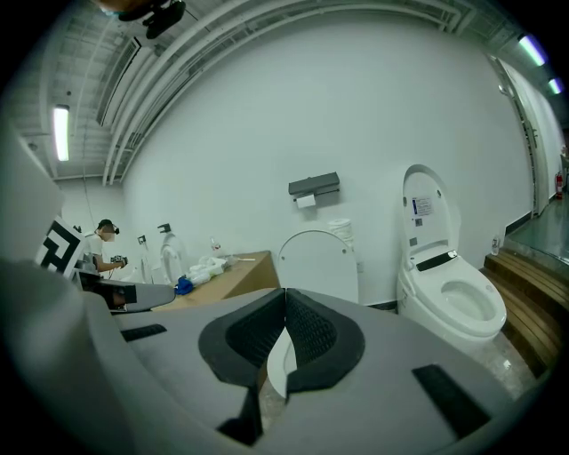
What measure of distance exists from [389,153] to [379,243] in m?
0.551

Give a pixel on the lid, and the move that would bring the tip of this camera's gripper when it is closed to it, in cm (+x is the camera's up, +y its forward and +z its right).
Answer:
(320, 263), offset (-12.3, 45.7, 15.4)

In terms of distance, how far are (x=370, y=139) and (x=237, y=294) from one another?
1.097 meters

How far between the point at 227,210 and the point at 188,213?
52.1 centimetres

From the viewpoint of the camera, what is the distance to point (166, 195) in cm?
121.2

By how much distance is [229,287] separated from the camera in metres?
0.571

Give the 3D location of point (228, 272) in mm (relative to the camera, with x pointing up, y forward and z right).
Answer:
(-302, 758, -354)

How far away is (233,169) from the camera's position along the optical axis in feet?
2.979

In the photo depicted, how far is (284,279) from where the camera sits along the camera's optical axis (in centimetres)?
62.9

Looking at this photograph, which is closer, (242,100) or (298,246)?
(298,246)

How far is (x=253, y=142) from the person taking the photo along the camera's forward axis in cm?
82.5

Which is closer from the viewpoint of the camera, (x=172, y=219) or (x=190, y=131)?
(x=190, y=131)

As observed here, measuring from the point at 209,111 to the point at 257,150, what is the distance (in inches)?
26.22

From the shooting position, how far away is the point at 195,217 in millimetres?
1116

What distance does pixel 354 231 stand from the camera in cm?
78.1

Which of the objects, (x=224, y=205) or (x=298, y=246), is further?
(x=224, y=205)

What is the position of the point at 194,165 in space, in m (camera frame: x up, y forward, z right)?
(0.511, 1.007, -0.824)

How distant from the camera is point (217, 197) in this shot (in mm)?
996
